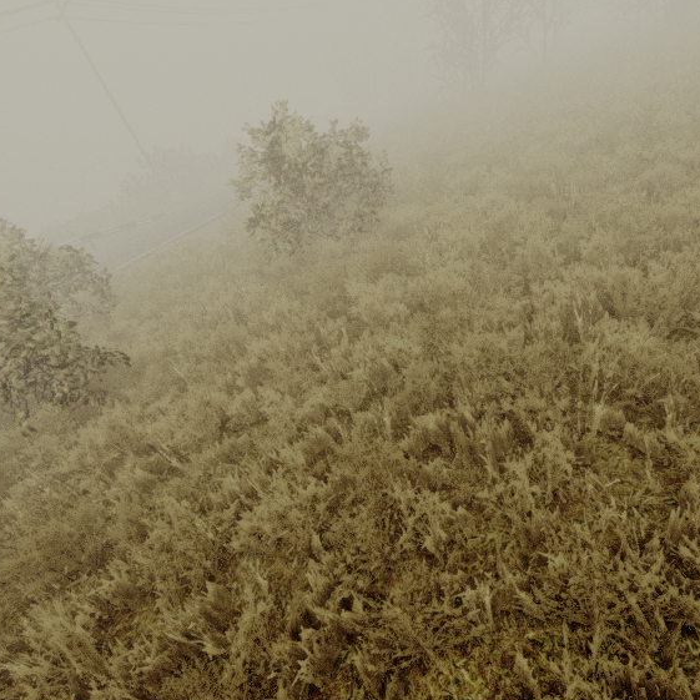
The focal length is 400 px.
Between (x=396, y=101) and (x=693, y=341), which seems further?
(x=396, y=101)

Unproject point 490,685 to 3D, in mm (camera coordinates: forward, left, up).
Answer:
(2223, -771, -1816)

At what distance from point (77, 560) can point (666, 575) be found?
14.8 ft

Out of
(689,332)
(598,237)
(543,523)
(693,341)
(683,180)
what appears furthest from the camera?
(683,180)

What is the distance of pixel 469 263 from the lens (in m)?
5.47

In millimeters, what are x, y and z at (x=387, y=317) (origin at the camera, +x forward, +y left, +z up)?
(5136, -493, 431)

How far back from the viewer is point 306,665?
2.59 metres

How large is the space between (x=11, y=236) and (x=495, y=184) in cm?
977

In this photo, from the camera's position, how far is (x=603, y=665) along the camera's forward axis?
1812mm

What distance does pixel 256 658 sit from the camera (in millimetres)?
2471

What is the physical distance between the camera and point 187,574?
122 inches

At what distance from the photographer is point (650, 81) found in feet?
33.6

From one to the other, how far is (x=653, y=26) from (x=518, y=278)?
1164 inches

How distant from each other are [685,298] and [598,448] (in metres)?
1.87

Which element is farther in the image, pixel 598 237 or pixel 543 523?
pixel 598 237

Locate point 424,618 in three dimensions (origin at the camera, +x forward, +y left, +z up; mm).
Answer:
(2461, -456, -1606)

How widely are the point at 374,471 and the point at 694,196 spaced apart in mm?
5233

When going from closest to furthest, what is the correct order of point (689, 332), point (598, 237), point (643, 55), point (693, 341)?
point (693, 341) < point (689, 332) < point (598, 237) < point (643, 55)

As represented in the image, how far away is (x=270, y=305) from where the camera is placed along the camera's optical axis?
6375mm

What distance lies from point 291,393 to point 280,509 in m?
2.06

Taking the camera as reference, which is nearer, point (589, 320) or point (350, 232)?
point (589, 320)

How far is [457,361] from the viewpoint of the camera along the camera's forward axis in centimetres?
355

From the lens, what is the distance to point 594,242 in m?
4.55
